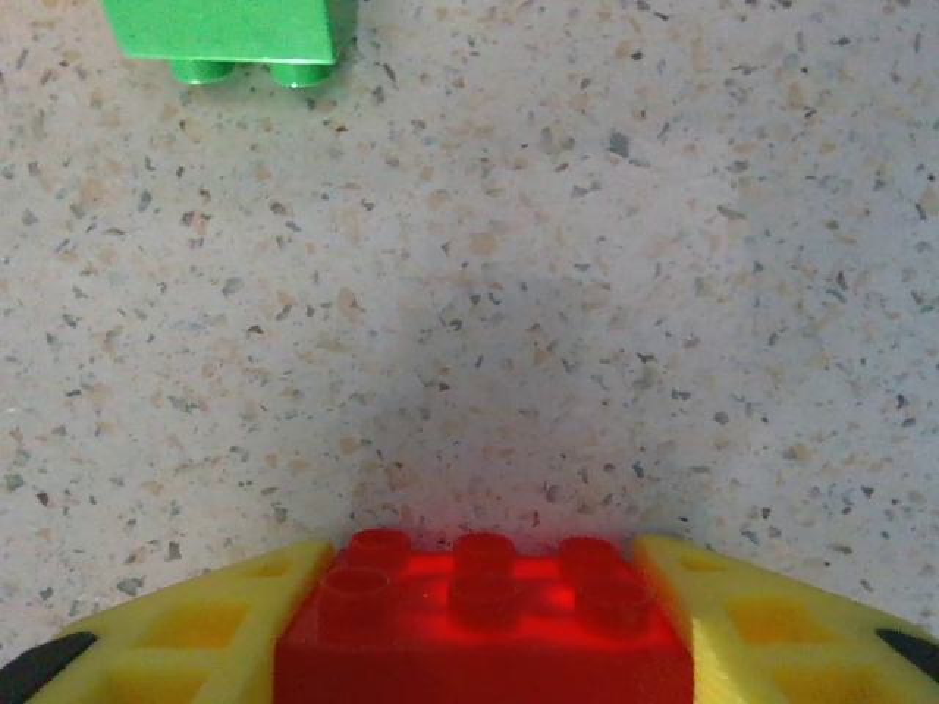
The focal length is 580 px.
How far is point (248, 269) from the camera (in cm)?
9.5
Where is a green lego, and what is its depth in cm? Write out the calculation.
Pixel: (203, 37)
Edges: (119, 44), (346, 44)
Size in the image = 346 - 119 = 227 px
True size ~ 3.2 cm
Depth = focal length * true size / size in the image = 580 * 3.2 / 227 = 8.2 cm
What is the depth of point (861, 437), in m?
0.093
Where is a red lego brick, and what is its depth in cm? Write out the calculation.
Pixel: (480, 622)
Edges: (295, 616), (663, 616)
Size in the image = 663 - 295 = 368 px
True size ~ 4.8 cm
Depth = focal length * true size / size in the image = 580 * 4.8 / 368 = 7.6 cm
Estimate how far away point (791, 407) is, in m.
0.093
